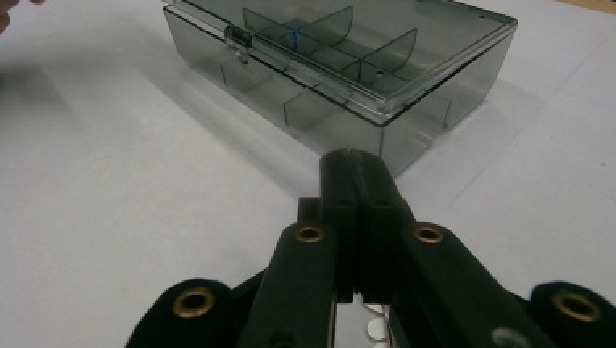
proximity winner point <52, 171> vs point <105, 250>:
point <105, 250>
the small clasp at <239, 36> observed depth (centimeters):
17.7
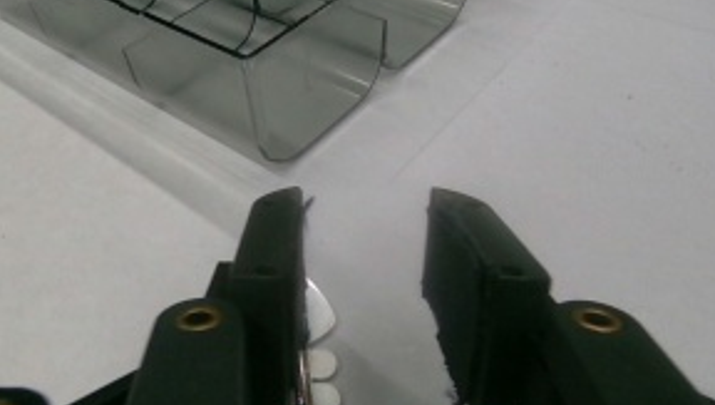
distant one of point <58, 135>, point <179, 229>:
point <58, 135>
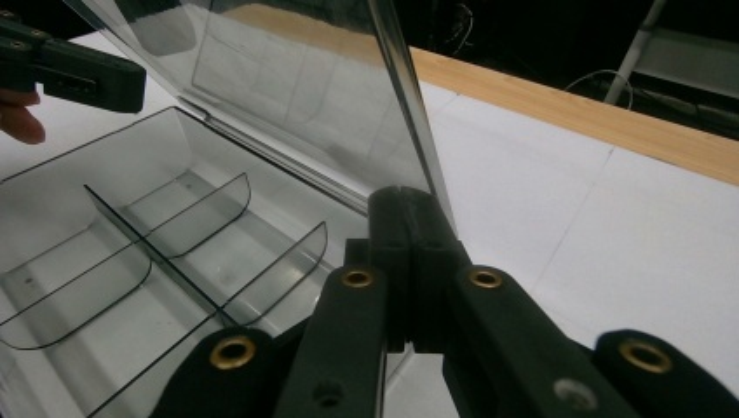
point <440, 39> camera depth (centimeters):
161.3
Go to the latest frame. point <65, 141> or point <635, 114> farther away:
point <635, 114>
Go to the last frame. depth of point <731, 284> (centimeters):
17.8
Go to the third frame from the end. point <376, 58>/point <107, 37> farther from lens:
point <107, 37>
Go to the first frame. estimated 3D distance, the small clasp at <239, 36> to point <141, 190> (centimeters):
9.2
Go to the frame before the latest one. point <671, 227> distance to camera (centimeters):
15.2
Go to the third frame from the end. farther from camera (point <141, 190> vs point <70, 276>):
point <141, 190>
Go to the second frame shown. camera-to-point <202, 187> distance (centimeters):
16.5
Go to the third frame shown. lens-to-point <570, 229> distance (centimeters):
20.4
